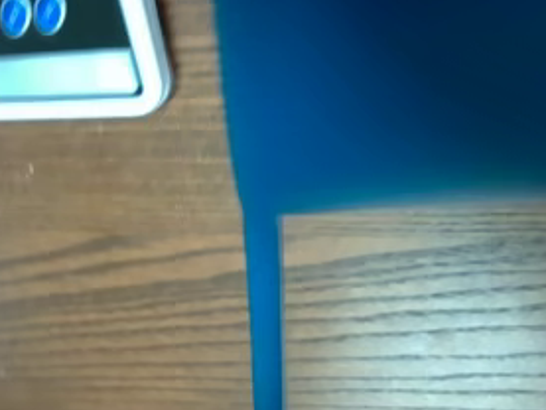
Input: Distance between the surface at (458, 267) and the surface at (0, 340) please
Round it. Answer in a sentence.
Output: I'd say 23 centimetres.
Input: Distance between the surface at (8, 357) and the surface at (192, 395) please
Round it. Answer in a sentence.
Output: I'd say 10 centimetres.
Input: Distance between the surface at (131, 136) and the surface at (456, 349) please
Round it. Answer in a sentence.
Output: I'd say 15 centimetres.
Input: Is the surface at (458, 267) less than 50 centimetres out from the lens? Write 1 for yes and 0 for no.
Output: 1
